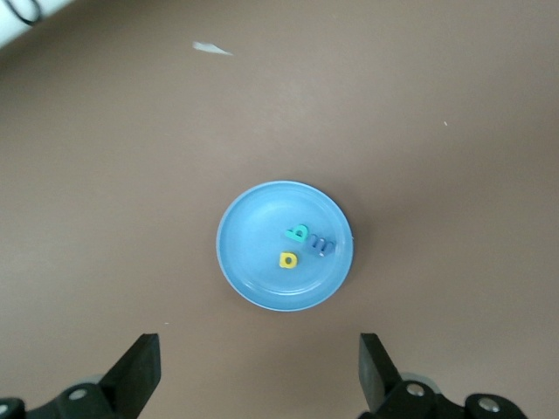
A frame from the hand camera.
<question>Check whether the width of the blue plate is under 0.1 metres. Answer yes or no.</question>
<answer>no</answer>
<question>Tell me the distance from the camera to the blue plate. In metres, please. Number only.</question>
<answer>0.514</answer>
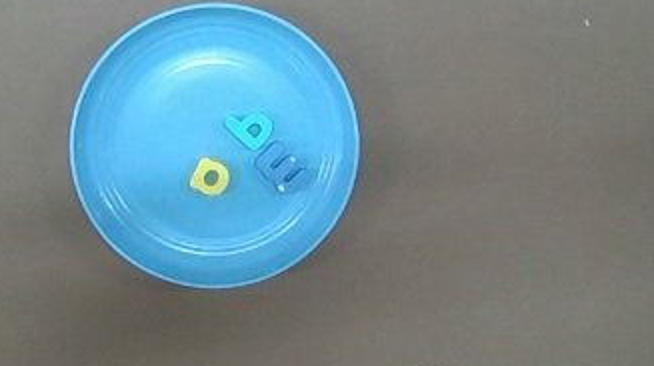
<question>Tell me the distance from the camera to the blue plate at pixel column 215, row 129. In metres, please. Number only.</question>
<answer>0.551</answer>
